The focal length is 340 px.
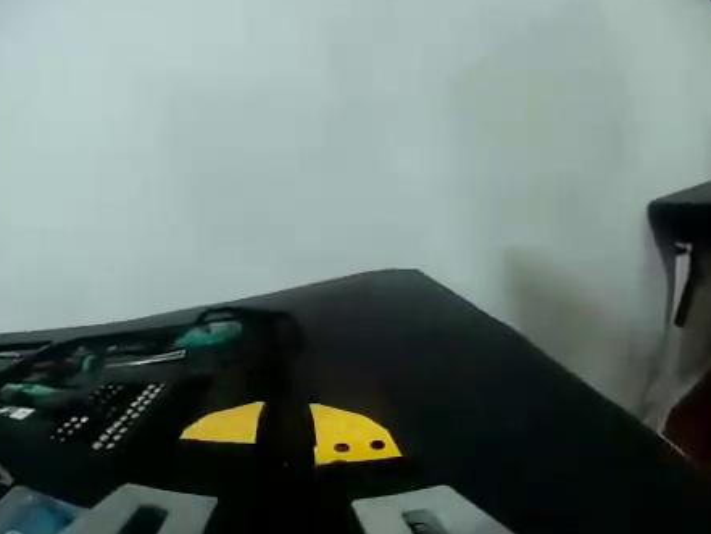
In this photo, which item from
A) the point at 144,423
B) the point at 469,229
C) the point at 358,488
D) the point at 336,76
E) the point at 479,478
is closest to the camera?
the point at 358,488

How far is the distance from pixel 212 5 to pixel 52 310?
0.741 m

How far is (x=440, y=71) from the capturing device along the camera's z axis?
1.732ft

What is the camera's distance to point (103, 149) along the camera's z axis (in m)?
0.490

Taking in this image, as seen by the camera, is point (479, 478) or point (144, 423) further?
point (144, 423)

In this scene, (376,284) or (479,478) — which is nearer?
(479,478)

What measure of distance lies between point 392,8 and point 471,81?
19.7 cm

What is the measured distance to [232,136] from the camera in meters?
0.517

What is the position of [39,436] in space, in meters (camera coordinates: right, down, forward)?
(-0.174, 0.105, 0.114)

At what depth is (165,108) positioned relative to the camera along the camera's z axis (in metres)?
0.492

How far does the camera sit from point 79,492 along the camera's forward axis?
85 mm

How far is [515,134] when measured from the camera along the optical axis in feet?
1.841

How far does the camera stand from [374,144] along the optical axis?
0.543m

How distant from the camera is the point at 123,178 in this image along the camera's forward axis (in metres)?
0.506

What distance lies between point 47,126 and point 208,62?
40.5 centimetres

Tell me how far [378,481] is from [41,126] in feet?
2.813

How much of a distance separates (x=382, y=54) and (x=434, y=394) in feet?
1.823

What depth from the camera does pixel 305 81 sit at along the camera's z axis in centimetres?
51.2

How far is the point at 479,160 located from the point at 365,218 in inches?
9.31

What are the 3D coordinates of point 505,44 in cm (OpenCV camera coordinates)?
(32.2, -42.4, 52.4)

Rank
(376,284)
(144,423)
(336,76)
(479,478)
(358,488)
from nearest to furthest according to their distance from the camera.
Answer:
(358,488), (479,478), (144,423), (376,284), (336,76)

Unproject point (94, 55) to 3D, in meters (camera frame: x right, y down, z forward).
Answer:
(-0.517, -0.442, 0.445)

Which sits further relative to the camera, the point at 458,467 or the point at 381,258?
the point at 381,258
